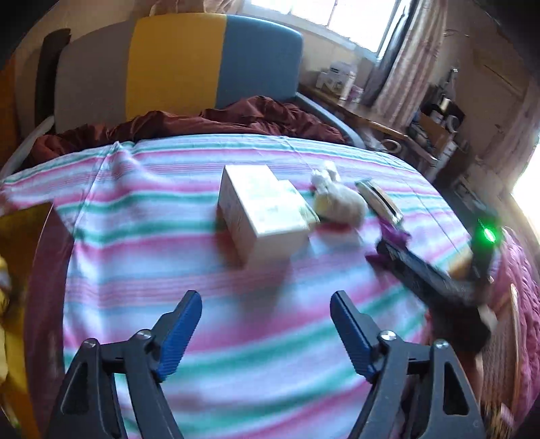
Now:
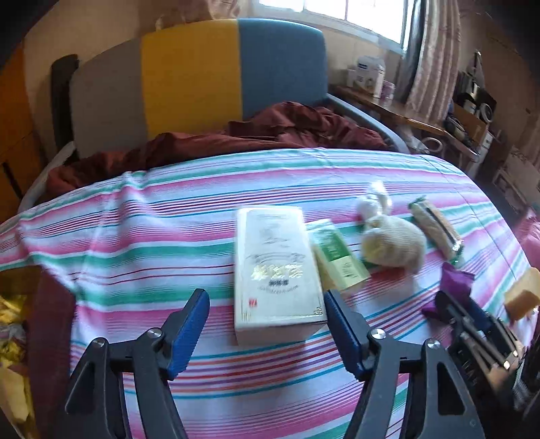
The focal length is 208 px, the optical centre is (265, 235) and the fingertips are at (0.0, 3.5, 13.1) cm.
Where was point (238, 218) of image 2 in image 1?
[224, 173]
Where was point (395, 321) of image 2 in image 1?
[343, 259]
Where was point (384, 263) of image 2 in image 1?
[331, 216]
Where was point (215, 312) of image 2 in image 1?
[206, 240]
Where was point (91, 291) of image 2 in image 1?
[88, 232]
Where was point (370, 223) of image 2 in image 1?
[321, 187]
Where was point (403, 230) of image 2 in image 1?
[347, 193]
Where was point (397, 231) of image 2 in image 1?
[342, 193]
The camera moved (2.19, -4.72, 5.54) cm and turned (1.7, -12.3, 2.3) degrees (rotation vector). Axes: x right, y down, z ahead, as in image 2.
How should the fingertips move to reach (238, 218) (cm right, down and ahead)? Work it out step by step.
Same point in image 1: (224, 173)
Lens distortion: too large to triangulate
Depth by eye ≈ 15.1 cm
Right of the camera = (x − centre x) × depth ÷ focal length = (238 − 265) × 15.1 ÷ 208 = -2.0 cm
Down from the camera = (y − centre y) × depth ÷ focal length = (218 − 235) × 15.1 ÷ 208 = -1.2 cm
Offset = (right, down, depth) − fingertips = (-2.0, -1.2, 15.1) − (0.0, 3.5, 13.1) = (-2.0, -4.7, 2.0) cm
Between the fingers? no
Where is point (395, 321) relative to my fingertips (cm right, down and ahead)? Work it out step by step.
Same point in image 1: (343, 259)
Lens distortion: too large to triangulate
Depth by eye ≈ 14.8 cm
Right of the camera ≈ 11.6 cm
Down from the camera ≈ 7.7 cm
Offset = (right, down, depth) − fingertips = (11.6, 7.7, 14.8) − (0.0, 3.5, 13.1) = (11.6, 4.2, 1.7) cm
Between the fingers? no
